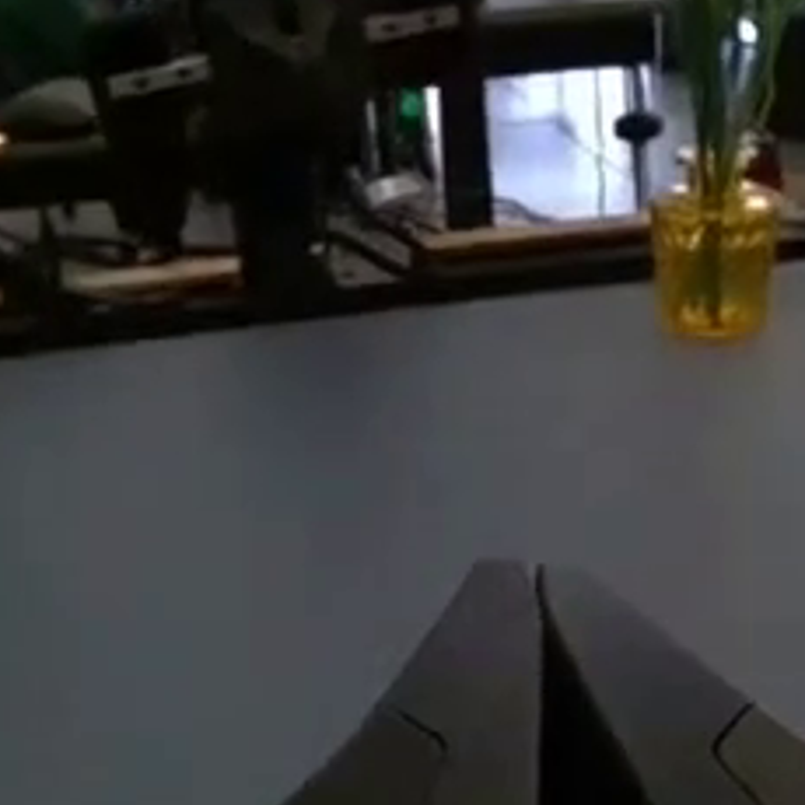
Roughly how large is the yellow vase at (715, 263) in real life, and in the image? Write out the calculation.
Physical span ~ 7.8 cm
Edge pixels: (715, 201), (715, 341)
Span in the image = 341 - 201 = 140 px
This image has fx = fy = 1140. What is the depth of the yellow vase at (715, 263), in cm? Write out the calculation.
Distance from the camera = focal length * physical span / span in the image = 1140 * 7.8 / 140 = 63.5 cm
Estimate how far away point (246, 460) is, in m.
0.55
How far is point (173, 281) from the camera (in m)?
0.76
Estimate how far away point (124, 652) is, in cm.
41.0
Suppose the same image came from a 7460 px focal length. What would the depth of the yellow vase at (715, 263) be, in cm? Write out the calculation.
Distance from the camera = focal length * physical span / span in the image = 7460 * 7.8 / 140 = 415.6 cm
